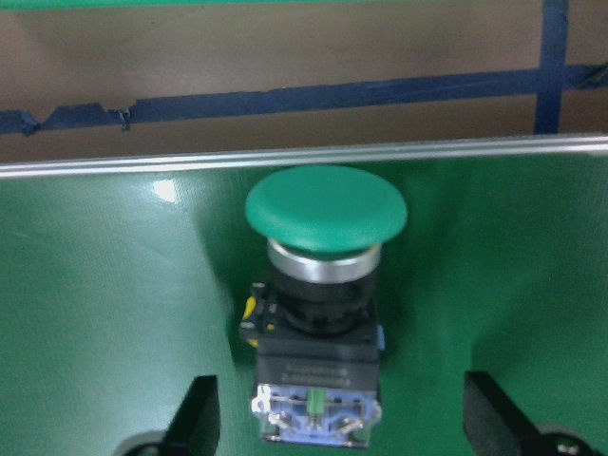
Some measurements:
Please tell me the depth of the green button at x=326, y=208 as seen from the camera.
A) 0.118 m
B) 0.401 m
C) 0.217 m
A
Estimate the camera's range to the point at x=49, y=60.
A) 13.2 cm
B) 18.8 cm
B
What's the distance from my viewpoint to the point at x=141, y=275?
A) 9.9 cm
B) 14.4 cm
B
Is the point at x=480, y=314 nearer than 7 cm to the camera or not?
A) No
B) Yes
A
